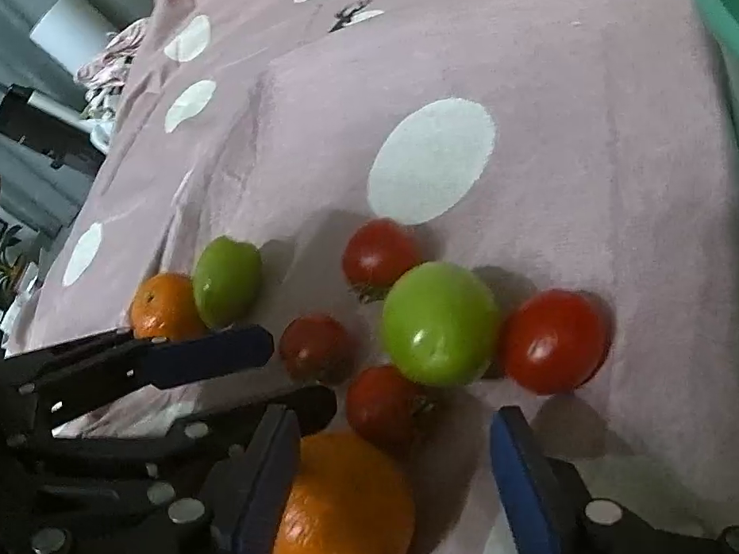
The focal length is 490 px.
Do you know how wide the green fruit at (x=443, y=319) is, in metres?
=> roughly 0.033 m
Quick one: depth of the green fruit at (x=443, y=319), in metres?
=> Estimated at 0.126 m.
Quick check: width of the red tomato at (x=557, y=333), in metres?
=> About 0.031 m.
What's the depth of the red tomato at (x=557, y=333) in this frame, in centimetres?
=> Roughly 12.5 cm from the viewpoint.
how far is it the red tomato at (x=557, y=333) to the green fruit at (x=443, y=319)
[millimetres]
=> They're about 31 mm apart.
